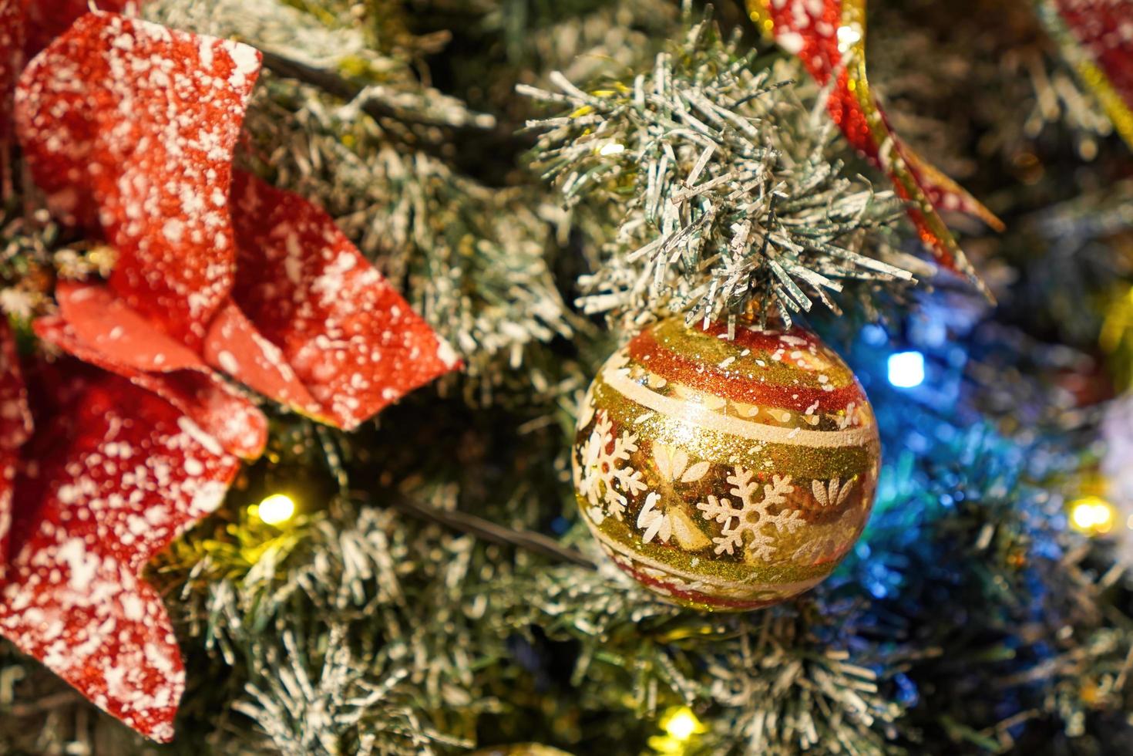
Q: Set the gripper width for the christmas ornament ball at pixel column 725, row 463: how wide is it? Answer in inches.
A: The christmas ornament ball at pixel column 725, row 463: about 2.8 in.
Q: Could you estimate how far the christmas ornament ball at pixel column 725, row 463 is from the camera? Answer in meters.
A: Maybe 0.237 m.
